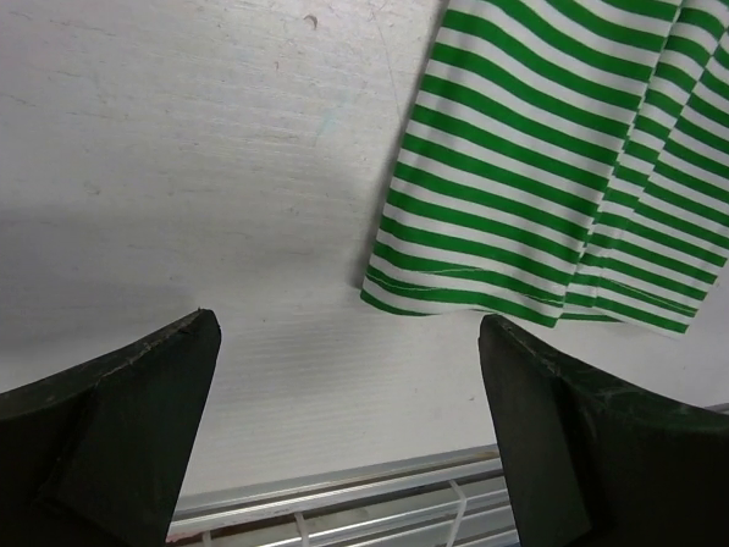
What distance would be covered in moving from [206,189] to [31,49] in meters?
0.055

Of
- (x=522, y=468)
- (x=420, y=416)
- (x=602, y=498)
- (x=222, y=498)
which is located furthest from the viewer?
(x=420, y=416)

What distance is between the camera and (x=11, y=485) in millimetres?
65

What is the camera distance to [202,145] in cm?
14.2

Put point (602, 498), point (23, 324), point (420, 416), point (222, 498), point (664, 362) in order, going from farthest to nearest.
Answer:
1. point (664, 362)
2. point (420, 416)
3. point (222, 498)
4. point (23, 324)
5. point (602, 498)

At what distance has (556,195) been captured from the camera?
0.179m

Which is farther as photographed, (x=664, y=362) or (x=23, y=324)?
(x=664, y=362)

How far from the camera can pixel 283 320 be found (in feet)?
0.595

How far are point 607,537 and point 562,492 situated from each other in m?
0.012

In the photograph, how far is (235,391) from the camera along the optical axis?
0.188 m

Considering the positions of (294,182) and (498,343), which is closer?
(498,343)

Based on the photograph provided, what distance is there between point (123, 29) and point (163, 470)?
111 mm

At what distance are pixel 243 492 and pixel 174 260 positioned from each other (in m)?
0.123

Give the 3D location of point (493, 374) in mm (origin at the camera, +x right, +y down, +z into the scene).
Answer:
(36, 28, 134)

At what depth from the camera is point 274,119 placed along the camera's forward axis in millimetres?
146

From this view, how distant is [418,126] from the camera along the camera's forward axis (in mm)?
159

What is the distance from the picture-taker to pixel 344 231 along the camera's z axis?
17.3 centimetres

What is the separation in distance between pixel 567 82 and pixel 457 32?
4.5 centimetres

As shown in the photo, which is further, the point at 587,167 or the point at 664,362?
the point at 664,362

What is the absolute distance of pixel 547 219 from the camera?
182mm

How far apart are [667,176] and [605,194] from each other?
5.5 centimetres

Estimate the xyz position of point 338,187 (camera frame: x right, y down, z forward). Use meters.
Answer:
(-0.009, -0.030, 0.165)

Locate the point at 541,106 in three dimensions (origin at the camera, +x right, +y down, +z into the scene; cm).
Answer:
(6.1, -5.8, 16.5)
